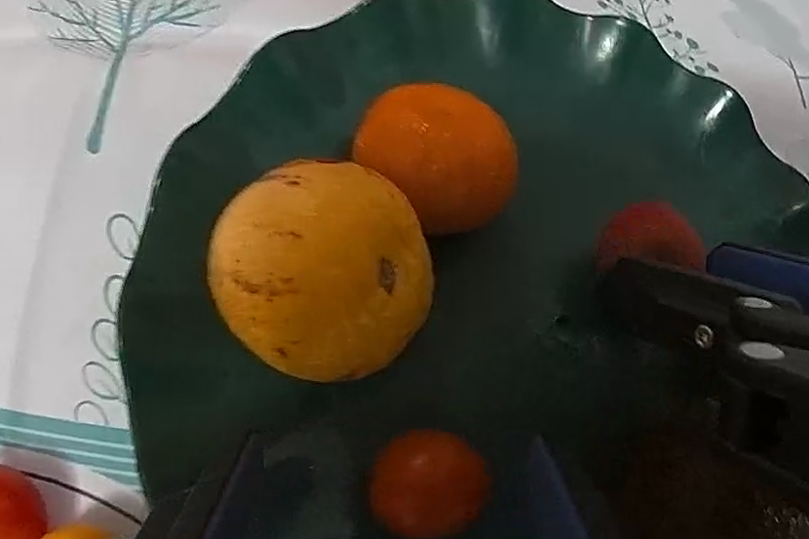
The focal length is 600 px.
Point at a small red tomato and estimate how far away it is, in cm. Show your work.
Pixel: (427, 483)
Edges: (368, 485), (489, 485)
Size in pixels = 489 − 368 = 121 px
Actual size ≈ 3.0 cm
Distance from the camera = focal length × actual size ÷ size in pixels = 600 × 3.0 ÷ 121 = 14.9 cm
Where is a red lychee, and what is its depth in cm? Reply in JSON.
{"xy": [646, 238], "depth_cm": 15.6}
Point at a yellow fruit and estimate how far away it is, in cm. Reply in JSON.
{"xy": [319, 280], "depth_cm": 12.3}
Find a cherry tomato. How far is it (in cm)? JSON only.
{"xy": [0, 515], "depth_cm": 12.4}
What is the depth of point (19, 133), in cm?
17.9
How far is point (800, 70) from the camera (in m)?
0.253
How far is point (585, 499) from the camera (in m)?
0.094
